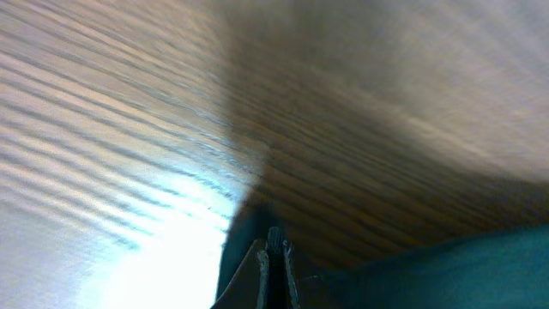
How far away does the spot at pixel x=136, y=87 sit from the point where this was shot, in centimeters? approximately 15.3 centimeters
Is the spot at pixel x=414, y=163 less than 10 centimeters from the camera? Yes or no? no
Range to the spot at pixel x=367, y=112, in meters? approximately 0.169 meters
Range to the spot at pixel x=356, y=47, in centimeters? approximately 16.3 centimeters
